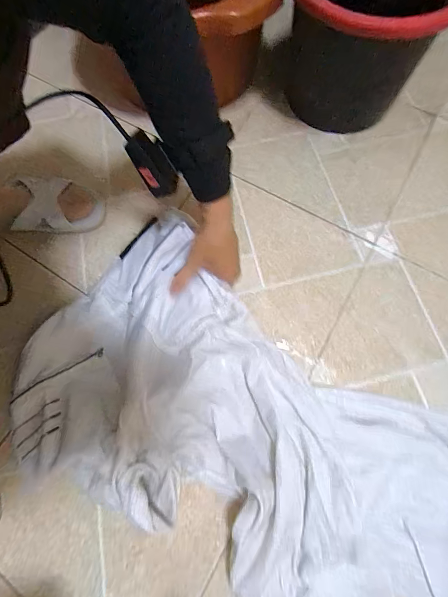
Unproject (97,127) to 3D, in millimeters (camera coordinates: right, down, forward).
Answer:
(-237, -327, 569)

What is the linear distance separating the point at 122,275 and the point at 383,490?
42.0cm

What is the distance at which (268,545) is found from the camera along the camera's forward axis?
382 mm

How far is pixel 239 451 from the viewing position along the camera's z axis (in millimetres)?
419

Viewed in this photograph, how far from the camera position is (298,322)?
1.583ft

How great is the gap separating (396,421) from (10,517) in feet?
1.57

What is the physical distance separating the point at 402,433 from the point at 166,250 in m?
0.37

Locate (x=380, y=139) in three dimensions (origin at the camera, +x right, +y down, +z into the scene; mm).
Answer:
(276, -286, 539)

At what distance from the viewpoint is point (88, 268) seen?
510mm

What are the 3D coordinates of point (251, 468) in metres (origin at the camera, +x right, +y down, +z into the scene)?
(0.031, 0.183, 0.410)

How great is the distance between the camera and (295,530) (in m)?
0.39

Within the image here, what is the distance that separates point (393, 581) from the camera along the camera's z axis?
1.331ft

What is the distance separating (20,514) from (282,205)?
21.22 inches

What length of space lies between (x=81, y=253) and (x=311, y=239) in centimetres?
36.6

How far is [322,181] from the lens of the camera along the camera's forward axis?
0.53 m

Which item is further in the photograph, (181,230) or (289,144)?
(289,144)

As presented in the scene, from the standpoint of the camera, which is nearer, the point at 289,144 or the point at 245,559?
the point at 245,559

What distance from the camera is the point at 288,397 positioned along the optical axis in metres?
0.42

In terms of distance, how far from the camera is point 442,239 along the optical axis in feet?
1.63

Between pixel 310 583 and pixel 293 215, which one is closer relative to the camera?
pixel 310 583

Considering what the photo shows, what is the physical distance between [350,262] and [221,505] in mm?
361
